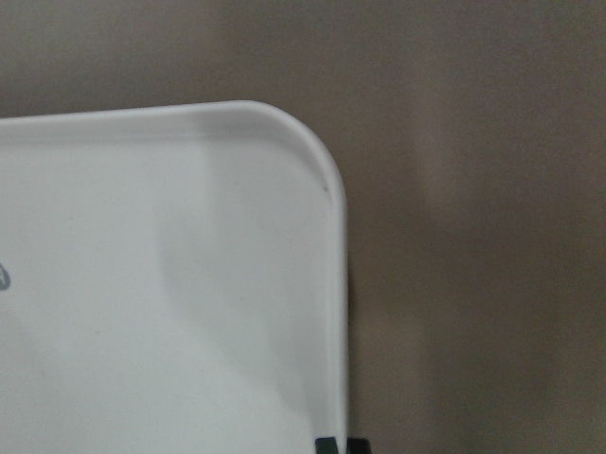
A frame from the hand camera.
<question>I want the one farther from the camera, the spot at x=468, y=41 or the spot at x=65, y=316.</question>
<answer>the spot at x=65, y=316</answer>
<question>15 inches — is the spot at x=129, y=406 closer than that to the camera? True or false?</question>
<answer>true</answer>
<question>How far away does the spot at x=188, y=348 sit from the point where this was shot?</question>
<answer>roughly 7.9 inches</answer>
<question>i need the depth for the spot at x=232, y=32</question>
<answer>roughly 8.2 inches</answer>
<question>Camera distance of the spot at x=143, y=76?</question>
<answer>roughly 9.1 inches</answer>
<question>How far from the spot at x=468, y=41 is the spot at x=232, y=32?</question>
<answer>roughly 4.2 inches</answer>
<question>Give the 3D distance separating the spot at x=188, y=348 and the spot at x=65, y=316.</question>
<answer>roughly 2.7 inches</answer>
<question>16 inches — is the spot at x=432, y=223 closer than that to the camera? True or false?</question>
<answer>true</answer>
